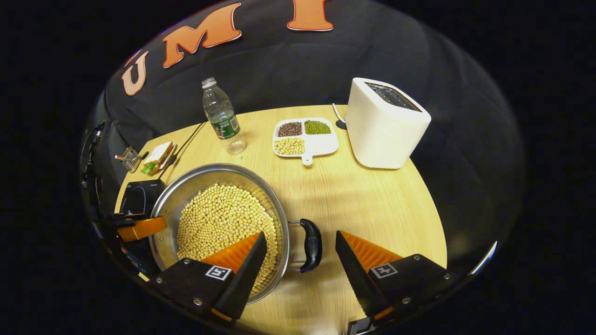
**Range to the point at (180,158), in metres? Digits only.**
0.382

**The toaster at (384,130) from the point at (303,141), distance, in metres? Digits only.**
0.186

**Find the depth of the toaster at (384,130). Measure in metres. Digits only.**
0.204

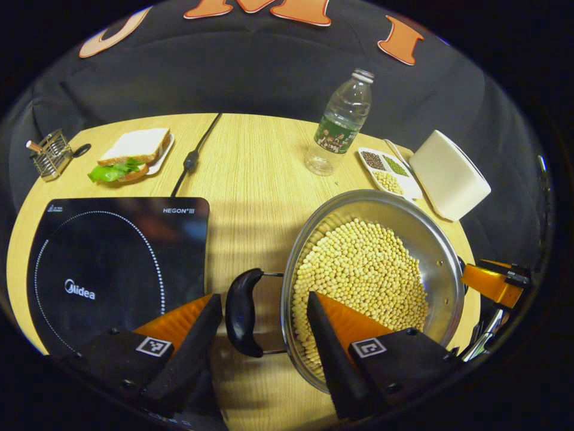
**Range to the desk at (251,173), in metres? Digits only.**
0.266

**The induction cooktop at (119,251) from the desk at (251,173), distance, in metres? Digits only.**
0.205

**Find the depth of the pot at (421,230). Measure in metres. Digits only.**
0.222

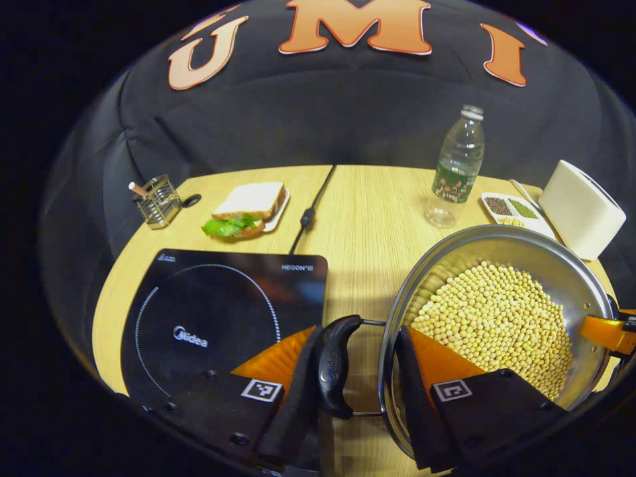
**Range to the wooden table at (363,218), in metres? Digits only.**
0.313

**The wooden table at (363,218) from the point at (356,339), distance, in metres? Digits only.**
0.200

**Find the depth of the sandwich at (247,209). Measure in metres. Digits only.**
0.307

